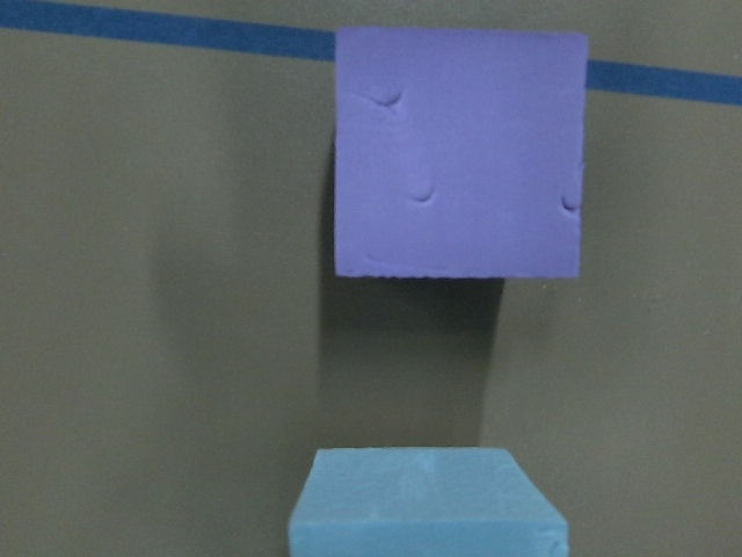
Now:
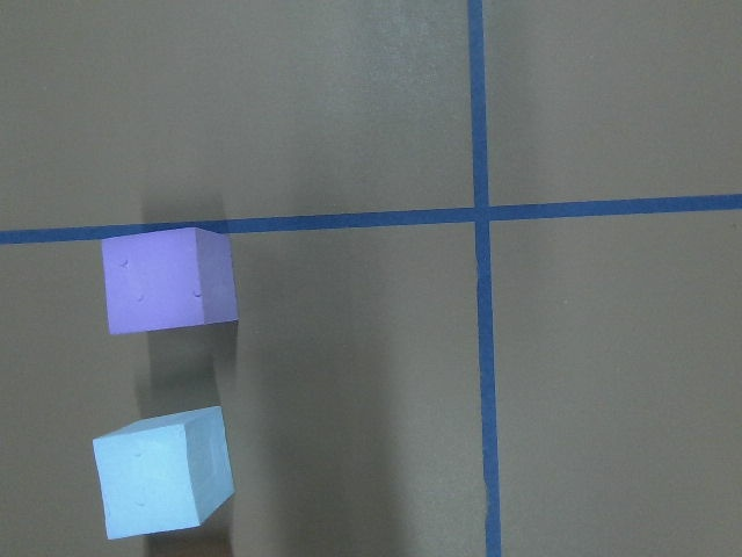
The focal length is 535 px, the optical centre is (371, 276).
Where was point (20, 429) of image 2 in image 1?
[95, 438]
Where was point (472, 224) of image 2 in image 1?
out of view
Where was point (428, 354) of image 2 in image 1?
out of view
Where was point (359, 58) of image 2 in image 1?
out of view
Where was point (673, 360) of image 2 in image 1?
out of view
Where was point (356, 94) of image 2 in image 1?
out of view
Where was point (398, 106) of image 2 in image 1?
out of view
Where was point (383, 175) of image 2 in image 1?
out of view
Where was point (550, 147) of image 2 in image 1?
out of view
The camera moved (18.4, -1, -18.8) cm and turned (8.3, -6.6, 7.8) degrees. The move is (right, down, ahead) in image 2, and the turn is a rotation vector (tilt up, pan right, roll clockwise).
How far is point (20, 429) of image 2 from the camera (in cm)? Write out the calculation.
Match in image 1: (95, 438)
Lens distortion: small
Corrected for the turn = (95, 438) rotated by (-8.3, 6.6, -7.8) degrees = (185, 549)
Shift in x = 185 - 20 = 165 px
Pixels from centre = 185 - 371 = -186 px
Depth = (focal length * move right - pixels from centre * move ahead) / shift = (535 * 18.4 - (-186) * (-18.8)) / 165 = (9844 - 3496.8) / 165 = 6347.2 / 165 = 38.5 cm
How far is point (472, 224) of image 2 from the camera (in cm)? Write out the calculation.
Match in image 1: out of view, so can't triangulate
Depth ~ 36.2 cm
